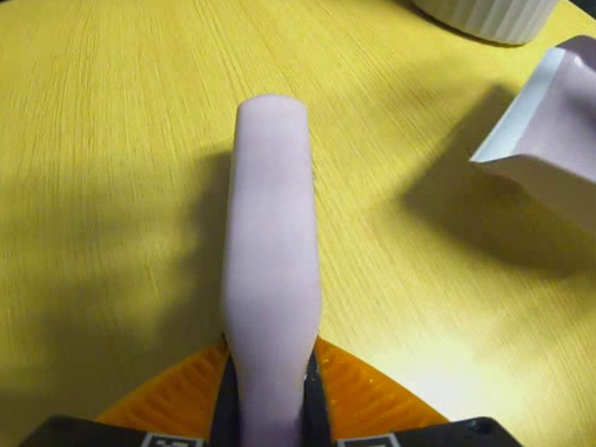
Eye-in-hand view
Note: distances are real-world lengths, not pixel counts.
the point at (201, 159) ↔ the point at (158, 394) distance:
0.154 m
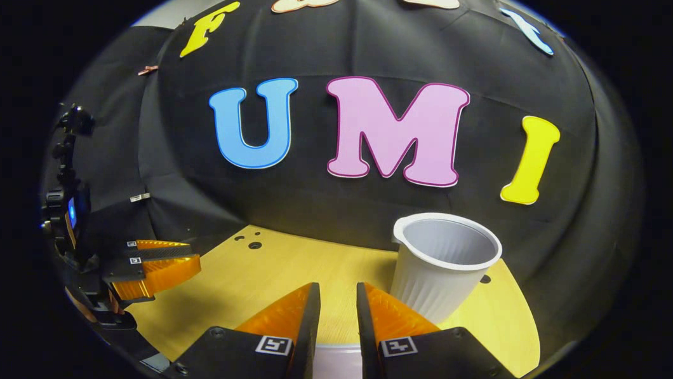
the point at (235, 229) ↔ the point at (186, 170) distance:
0.390 m
